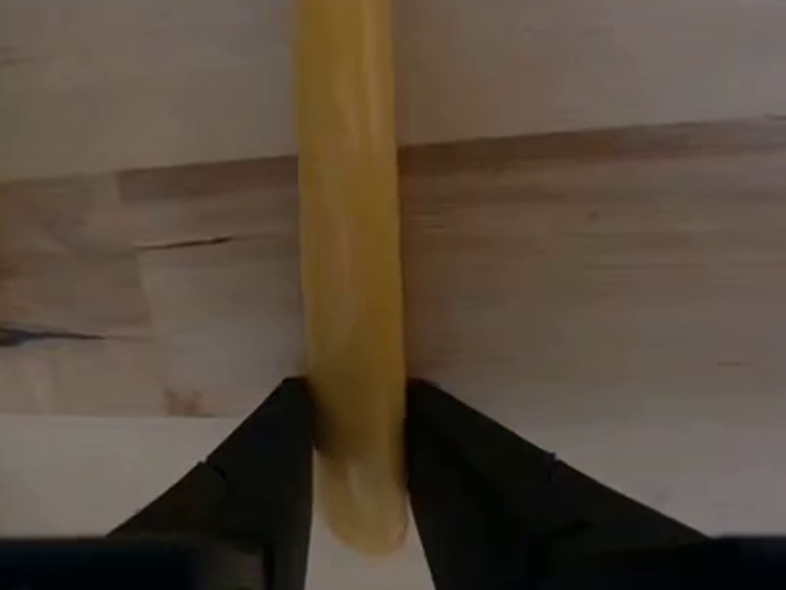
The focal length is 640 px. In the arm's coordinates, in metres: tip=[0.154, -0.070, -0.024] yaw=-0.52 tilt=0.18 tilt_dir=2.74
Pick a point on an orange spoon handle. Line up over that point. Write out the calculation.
Orange spoon handle: at (352, 241)
Spot straight below the gripper: (362, 417)
Offset right in the picture ≈ -0.002 m
Offset up in the picture ≈ 0.033 m
Picture right, in the arm's axes = (cos(yaw), sin(yaw)) = (cos(-0.52), sin(-0.52)) = (0.868, -0.497)
Picture up, in the arm's axes = (-sin(yaw), cos(yaw)) = (0.497, 0.868)
Move = offset right · picture right + offset up · picture up = -0.002 · (0.868, -0.497) + 0.033 · (0.497, 0.868) = (0.015, 0.030) m
New position = tip + move = (0.154, -0.070) + (0.015, 0.030) = (0.169, -0.040) m
Length of the move = √(0.015² + 0.030²) = 0.034 m
Lined up already (within 0.02 m)? 0.034 ≥ 0.02, so no
